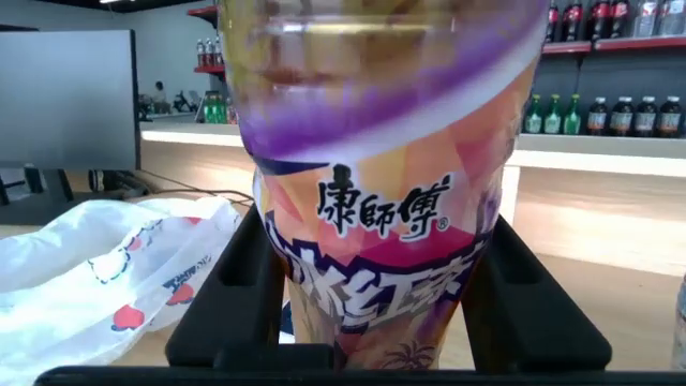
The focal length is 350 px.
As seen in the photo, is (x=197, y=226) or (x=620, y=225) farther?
(x=620, y=225)

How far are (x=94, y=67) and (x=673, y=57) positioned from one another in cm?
209.0

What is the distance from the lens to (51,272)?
0.414m

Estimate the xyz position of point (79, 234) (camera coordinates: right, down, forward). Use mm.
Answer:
(-342, 56, 455)

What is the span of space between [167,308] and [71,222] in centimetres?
28.1

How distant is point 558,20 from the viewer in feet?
4.989

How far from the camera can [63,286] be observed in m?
0.274

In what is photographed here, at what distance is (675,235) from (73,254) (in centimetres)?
76.0

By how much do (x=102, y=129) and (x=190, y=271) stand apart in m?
0.607

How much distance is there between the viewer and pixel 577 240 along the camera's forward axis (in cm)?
48.9

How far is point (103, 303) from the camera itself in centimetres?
26.1

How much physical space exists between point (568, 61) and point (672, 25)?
1.254 feet

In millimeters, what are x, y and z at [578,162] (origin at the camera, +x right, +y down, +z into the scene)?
(272, -33, 397)

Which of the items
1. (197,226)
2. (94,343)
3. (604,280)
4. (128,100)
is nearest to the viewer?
(94,343)

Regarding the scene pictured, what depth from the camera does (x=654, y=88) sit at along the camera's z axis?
61.87 inches

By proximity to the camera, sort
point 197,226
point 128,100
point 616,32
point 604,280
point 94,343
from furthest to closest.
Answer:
point 616,32, point 128,100, point 604,280, point 197,226, point 94,343

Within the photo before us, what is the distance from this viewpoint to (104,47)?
718mm

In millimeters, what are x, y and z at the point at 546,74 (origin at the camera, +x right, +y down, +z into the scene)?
(1039, -593, 1754)

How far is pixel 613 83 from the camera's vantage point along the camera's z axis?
1628mm

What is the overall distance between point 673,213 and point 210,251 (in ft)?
1.785

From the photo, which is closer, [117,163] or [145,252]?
[145,252]

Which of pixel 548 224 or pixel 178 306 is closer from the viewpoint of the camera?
pixel 178 306

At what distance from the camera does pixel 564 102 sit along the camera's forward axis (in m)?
1.768
